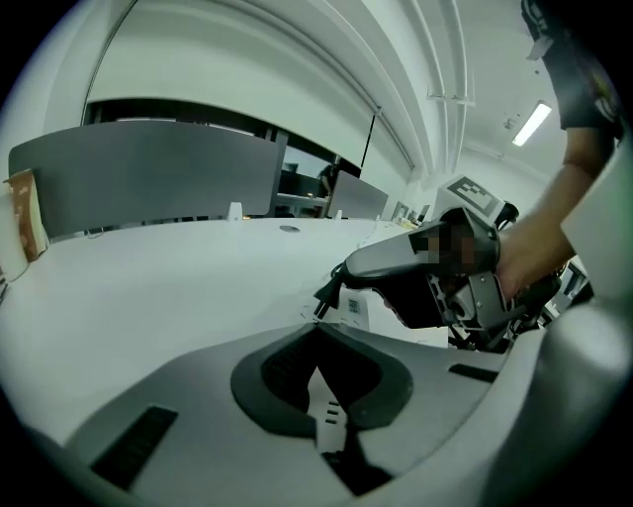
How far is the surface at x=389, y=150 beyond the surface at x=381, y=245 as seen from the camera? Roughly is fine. Seen from the camera, the surface at x=389, y=150 lies further off than the surface at x=381, y=245 by about 1322 mm.
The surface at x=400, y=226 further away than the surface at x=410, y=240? Yes.
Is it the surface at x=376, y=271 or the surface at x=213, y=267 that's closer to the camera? Of the two, the surface at x=376, y=271 and the surface at x=213, y=267, the one nearest the camera is the surface at x=376, y=271.
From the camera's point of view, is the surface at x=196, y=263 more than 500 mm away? No.
